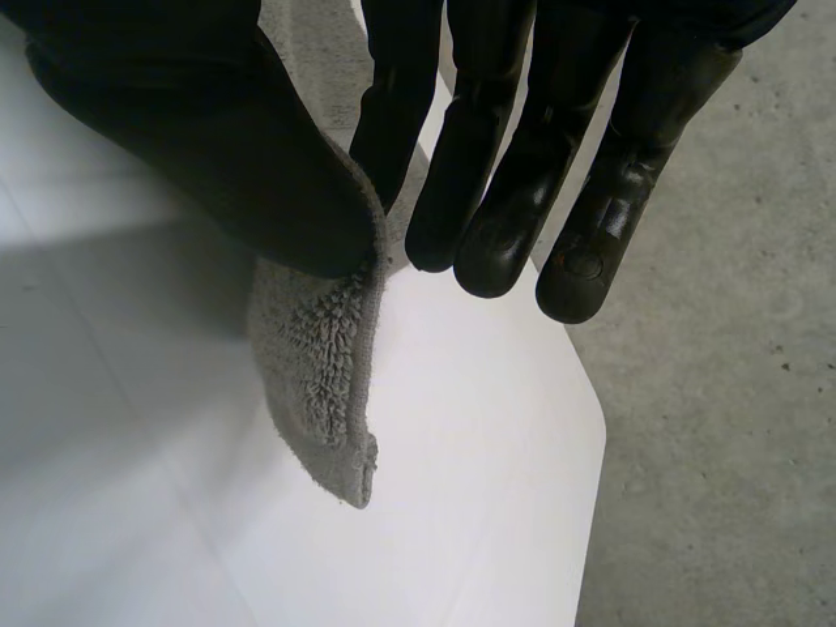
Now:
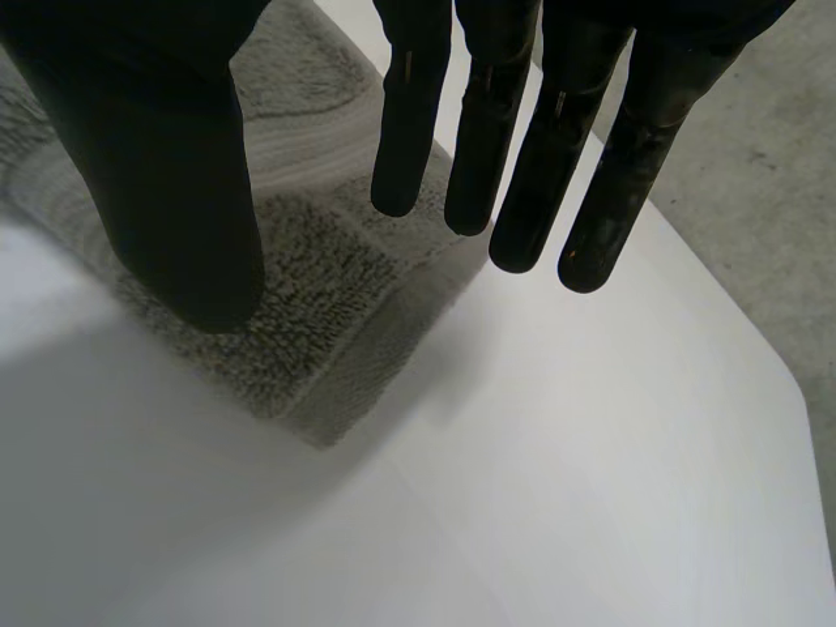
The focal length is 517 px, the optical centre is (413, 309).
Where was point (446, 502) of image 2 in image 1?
[224, 521]
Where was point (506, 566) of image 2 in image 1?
[272, 582]
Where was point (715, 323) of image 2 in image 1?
[546, 361]
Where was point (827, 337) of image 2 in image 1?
[634, 385]
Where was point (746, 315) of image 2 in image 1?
[578, 355]
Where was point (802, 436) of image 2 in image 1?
[594, 468]
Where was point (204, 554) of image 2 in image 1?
out of view
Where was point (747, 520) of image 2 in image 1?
[521, 542]
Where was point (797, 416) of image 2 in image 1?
[595, 449]
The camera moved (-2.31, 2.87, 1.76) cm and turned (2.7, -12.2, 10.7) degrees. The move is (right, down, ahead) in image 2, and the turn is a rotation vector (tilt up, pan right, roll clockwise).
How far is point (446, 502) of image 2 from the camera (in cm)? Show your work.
In image 1: (224, 521)
Lens distortion: small
With the camera's turn undone = (224, 521) rotated by (-2.7, 12.2, -10.7) degrees = (381, 561)
Disparity in x = 381 - 446 = -65 px
Pixels from centre = 381 - 413 = -32 px
Depth = (focal length * move right - pixels from centre * move ahead) / disparity = (517 * (-2.31) - (-32) * 1.76) / (-65) = (-1194.27 - (-56.32)) / (-65) = -1137.95 / (-65) = 17.5 cm
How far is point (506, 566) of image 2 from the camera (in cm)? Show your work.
In image 1: (272, 582)
Lens distortion: small
With the camera's turn undone = (272, 582) rotated by (-2.7, 12.2, -10.7) degrees = (437, 618)
Disparity in x = 437 - 506 = -69 px
Pixels from centre = 437 - 413 = 24 px
Depth = (focal length * move right - pixels from centre * move ahead) / disparity = (517 * (-2.31) - 24 * 1.76) / (-69) = (-1194.27 - 42.24) / (-69) = -1236.51 / (-69) = 17.9 cm
